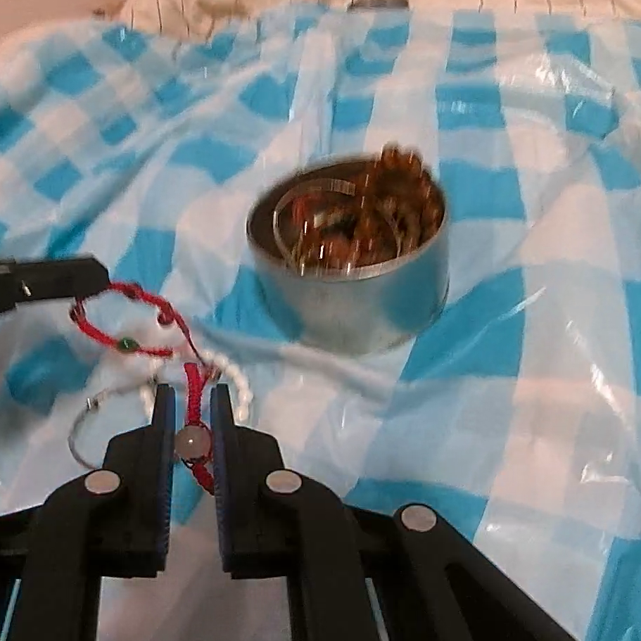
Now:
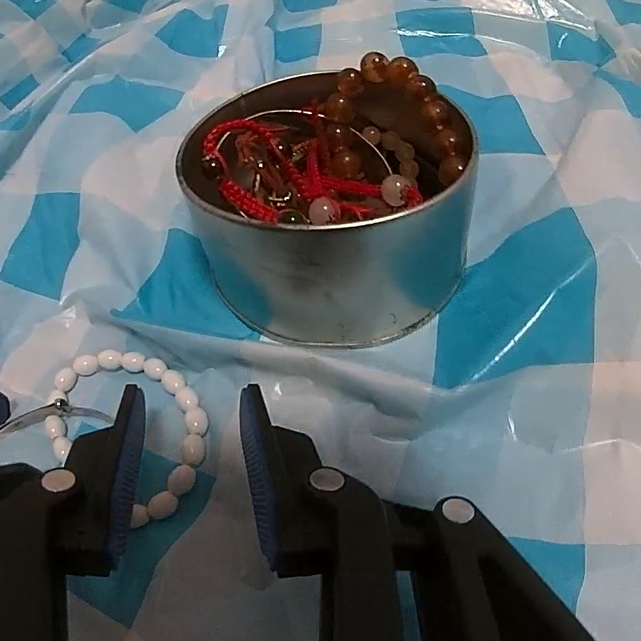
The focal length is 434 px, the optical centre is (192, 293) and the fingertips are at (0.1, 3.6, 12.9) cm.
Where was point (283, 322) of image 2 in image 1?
[309, 335]
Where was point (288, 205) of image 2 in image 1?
[320, 257]
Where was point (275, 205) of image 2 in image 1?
[311, 256]
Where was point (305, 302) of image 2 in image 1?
[322, 324]
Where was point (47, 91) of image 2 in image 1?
[148, 141]
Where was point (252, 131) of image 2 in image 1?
[304, 199]
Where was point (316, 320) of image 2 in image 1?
[329, 336]
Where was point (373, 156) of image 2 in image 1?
[386, 222]
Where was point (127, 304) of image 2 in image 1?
[205, 315]
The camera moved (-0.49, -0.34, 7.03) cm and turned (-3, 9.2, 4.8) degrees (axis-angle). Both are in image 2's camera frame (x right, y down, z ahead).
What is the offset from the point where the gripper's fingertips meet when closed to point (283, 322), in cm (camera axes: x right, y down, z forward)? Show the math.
Same point in image 1: (309, 335)
Lens distortion: too large to triangulate
Estimated depth ≈ 13.0 cm
Right of the camera = (x − centre x) × depth ÷ focal length = (283 − 192) × 13.0 ÷ 434 = 2.7 cm
Down from the camera = (y − centre y) × depth ÷ focal length = (322 − 293) × 13.0 ÷ 434 = 0.9 cm
From the fingertips = (right, down, depth) − fingertips = (2.7, 0.9, 13.0) − (0.1, 3.6, 12.9) = (2.6, -2.7, 0.1) cm
If I closed now, would that point be between the fingertips? no
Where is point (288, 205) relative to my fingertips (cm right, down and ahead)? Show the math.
Same point in image 1: (320, 257)
Lens distortion: too large to triangulate
Estimated depth ≈ 13.9 cm
Right of the camera = (x − centre x) × depth ÷ focal length = (288 − 192) × 13.9 ÷ 434 = 3.1 cm
Down from the camera = (y − centre y) × depth ÷ focal length = (205 − 293) × 13.9 ÷ 434 = -2.8 cm
From the fingertips = (right, down, depth) − fingertips = (3.1, -2.8, 13.9) − (0.1, 3.6, 12.9) = (3.0, -6.4, 1.0) cm
If I closed now, would that point be between the fingertips? no
